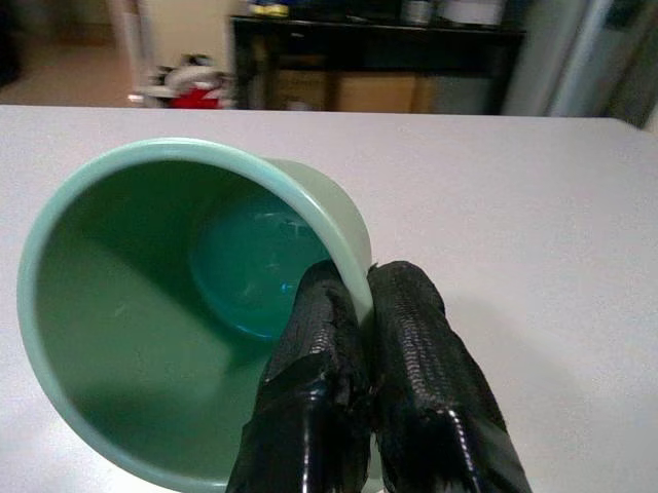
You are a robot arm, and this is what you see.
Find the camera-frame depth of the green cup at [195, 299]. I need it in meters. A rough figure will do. 0.15 m
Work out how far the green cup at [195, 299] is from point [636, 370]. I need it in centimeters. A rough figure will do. 28 cm
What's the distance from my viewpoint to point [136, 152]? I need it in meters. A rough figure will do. 0.08 m
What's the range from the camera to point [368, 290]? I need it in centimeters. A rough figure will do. 8 cm
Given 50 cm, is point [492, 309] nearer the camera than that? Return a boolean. true
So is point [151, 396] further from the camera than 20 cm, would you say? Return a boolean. false
